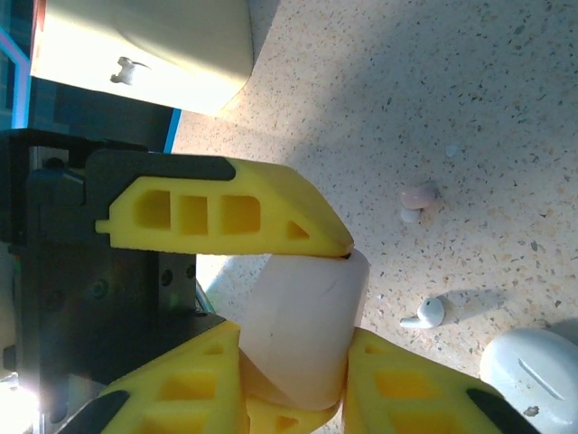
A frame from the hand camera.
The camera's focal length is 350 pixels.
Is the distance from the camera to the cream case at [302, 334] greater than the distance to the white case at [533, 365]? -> nope
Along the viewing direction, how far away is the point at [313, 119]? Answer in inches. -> ~12.6 in
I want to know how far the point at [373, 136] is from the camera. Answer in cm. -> ~26.6 cm
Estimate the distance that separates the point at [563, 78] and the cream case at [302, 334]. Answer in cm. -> ~19.1 cm
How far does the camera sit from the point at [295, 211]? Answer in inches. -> ~3.5 in
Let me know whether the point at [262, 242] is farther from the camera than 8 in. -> nope
